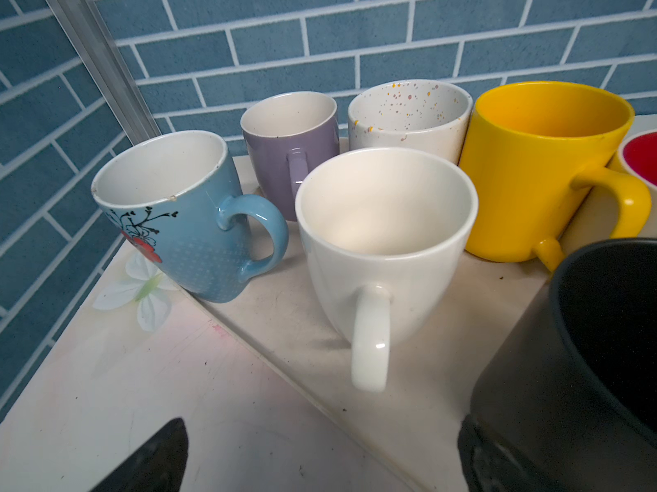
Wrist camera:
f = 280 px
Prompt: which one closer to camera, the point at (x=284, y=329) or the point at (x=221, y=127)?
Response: The point at (x=284, y=329)

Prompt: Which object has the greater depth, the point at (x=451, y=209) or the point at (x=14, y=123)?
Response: The point at (x=14, y=123)

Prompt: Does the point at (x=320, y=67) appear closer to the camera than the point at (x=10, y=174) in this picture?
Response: No

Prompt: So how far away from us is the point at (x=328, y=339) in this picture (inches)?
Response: 7.9 inches

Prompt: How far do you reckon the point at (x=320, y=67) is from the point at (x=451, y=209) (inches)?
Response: 12.2 inches

